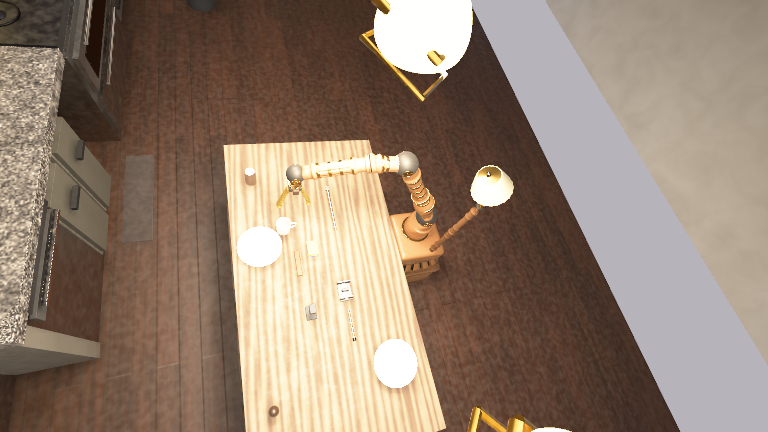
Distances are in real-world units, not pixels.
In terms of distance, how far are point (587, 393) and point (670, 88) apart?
154.87 inches

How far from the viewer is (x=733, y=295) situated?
405.1cm

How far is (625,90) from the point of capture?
495.1 centimetres

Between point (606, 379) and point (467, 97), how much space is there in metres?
3.431

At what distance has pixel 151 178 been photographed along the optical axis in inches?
114.67

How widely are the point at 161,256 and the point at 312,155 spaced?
4.723 feet

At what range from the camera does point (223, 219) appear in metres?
2.940

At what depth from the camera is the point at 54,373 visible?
2.227m

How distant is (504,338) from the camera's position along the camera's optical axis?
3.149m

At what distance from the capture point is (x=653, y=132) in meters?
4.666

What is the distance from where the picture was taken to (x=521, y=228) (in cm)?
374.9

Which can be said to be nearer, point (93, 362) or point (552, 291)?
point (93, 362)

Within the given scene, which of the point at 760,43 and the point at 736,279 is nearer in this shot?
the point at 760,43

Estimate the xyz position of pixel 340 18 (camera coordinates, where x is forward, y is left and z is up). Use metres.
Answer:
(4.443, 0.559, 2.537)

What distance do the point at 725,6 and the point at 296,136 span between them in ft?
16.179

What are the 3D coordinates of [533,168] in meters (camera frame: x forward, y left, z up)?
(4.196, -1.814, 0.576)

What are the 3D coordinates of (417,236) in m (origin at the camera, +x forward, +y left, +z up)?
(2.471, -0.239, -0.146)

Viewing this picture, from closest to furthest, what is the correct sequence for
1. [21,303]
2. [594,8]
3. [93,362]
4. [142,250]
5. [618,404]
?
[21,303] < [93,362] < [142,250] < [618,404] < [594,8]

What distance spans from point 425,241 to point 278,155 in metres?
1.217

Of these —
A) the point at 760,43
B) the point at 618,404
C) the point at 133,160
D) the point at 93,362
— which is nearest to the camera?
the point at 93,362

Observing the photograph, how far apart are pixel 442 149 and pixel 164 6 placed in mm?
3418

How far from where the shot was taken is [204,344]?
2514 millimetres
